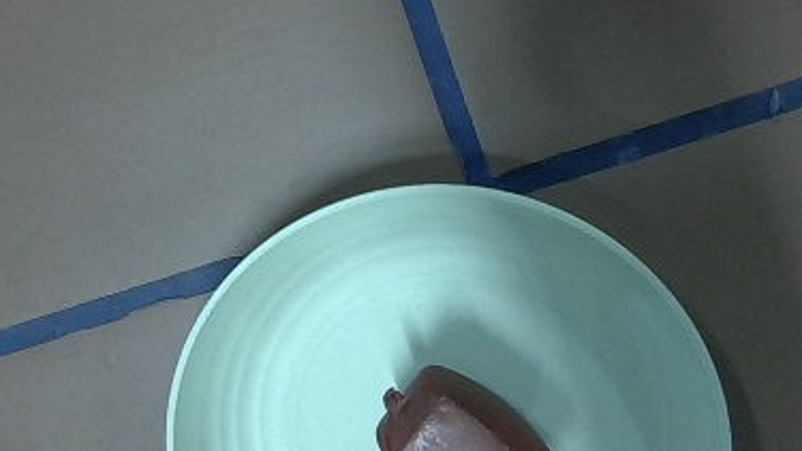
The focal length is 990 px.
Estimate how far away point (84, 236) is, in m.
0.374
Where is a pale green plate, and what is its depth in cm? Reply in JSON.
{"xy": [495, 285], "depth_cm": 35.8}
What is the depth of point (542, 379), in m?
0.363
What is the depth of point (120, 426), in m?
0.386
